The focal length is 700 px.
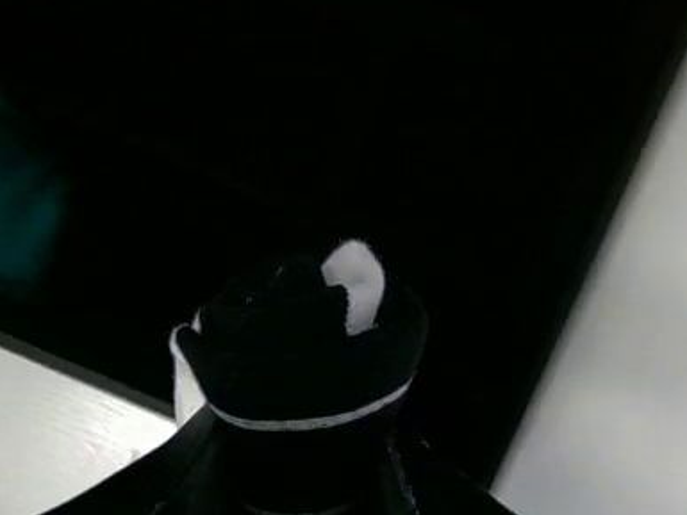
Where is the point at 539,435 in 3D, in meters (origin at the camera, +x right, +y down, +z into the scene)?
(0.085, 0.078, 0.297)

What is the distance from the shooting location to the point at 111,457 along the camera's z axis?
1.006 ft

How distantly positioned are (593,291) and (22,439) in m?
0.26

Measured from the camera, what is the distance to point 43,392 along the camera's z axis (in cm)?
30.8

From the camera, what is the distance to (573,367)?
0.30m

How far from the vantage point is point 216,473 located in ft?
0.33

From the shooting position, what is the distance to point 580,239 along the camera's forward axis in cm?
22.3

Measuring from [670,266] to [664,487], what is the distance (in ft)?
0.32

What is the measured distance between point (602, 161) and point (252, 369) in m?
0.17

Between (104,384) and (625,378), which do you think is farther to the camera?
(625,378)

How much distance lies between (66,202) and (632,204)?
226 mm

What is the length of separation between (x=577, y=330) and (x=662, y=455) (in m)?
0.07

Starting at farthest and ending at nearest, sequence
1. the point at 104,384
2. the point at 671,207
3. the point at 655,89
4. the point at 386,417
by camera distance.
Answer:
the point at 671,207 → the point at 104,384 → the point at 655,89 → the point at 386,417

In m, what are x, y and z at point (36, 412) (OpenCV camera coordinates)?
(-0.139, 0.070, 0.308)

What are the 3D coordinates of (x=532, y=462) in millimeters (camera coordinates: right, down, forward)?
(82, 90, 297)

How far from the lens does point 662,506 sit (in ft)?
0.97

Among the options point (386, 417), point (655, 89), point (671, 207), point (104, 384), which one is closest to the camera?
point (386, 417)

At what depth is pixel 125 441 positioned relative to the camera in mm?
306

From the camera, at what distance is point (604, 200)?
0.22m

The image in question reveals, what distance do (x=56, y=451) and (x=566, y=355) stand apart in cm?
23.1

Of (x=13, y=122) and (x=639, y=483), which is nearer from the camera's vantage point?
(x=13, y=122)

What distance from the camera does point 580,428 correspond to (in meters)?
0.30
